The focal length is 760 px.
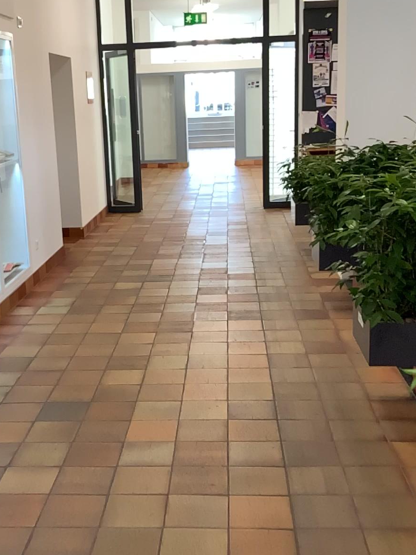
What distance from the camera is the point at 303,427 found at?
3.75m

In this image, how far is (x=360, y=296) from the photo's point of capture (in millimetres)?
3792

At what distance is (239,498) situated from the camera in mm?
3132

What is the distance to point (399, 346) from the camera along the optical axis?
3.70 m

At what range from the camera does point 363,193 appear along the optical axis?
3741 mm

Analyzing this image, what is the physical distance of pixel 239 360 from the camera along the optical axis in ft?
15.3

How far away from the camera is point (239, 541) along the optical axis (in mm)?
2836

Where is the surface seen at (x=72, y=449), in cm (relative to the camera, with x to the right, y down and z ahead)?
(-64, 81, 358)

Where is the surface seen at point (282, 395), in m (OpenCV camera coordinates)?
(0.40, 0.64, 4.13)

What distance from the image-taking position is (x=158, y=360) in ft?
15.5

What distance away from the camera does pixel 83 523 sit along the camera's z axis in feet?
9.70
